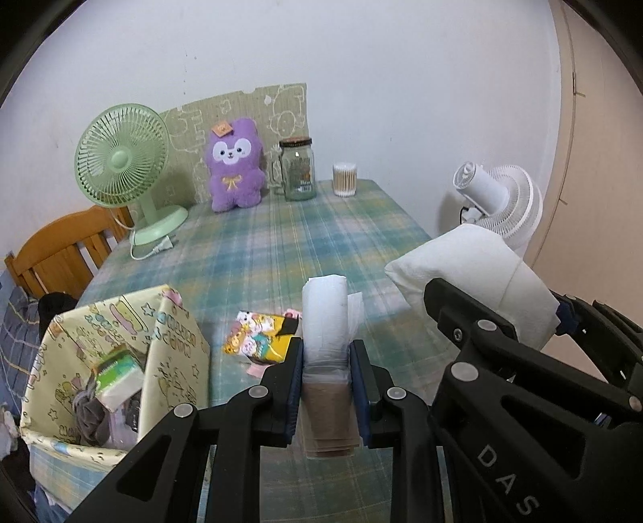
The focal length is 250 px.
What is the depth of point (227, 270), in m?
0.36
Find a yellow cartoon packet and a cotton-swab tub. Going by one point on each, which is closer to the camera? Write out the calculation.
Yellow cartoon packet: pixel (257, 336), depth ≈ 22.5 cm
Cotton-swab tub: pixel (345, 179), depth ≈ 52.9 cm
Compare the depths: 22.5 < 52.9
Closer: yellow cartoon packet
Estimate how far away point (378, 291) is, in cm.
31.0
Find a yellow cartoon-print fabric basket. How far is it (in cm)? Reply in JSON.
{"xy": [173, 345], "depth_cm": 16.2}
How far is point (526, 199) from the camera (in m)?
0.47
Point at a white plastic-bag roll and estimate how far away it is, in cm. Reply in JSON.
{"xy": [324, 317], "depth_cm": 12.1}
